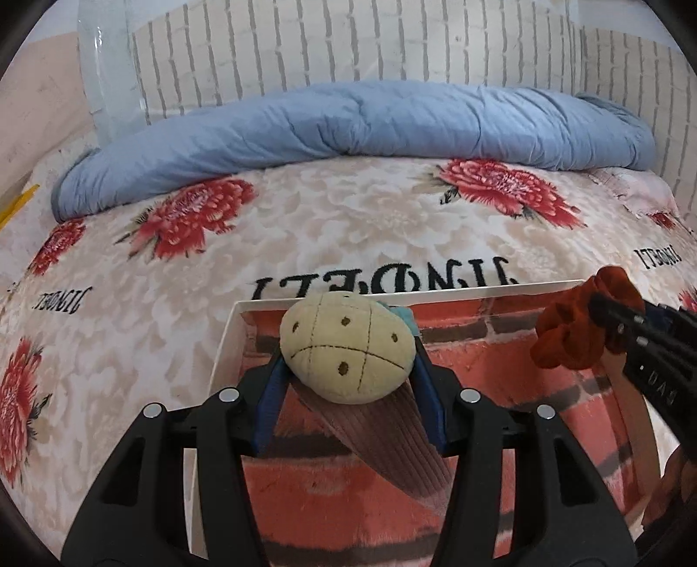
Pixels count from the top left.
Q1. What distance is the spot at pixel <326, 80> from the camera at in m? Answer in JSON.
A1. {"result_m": 0.72}

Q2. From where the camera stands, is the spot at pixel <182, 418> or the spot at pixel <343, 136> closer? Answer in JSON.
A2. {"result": "spot at pixel <182, 418>"}

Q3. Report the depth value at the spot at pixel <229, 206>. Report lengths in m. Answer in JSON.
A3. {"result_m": 0.40}

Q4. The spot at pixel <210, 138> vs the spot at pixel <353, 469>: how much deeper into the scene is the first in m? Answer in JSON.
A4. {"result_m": 0.32}

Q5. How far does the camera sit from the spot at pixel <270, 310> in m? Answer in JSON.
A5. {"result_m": 0.20}

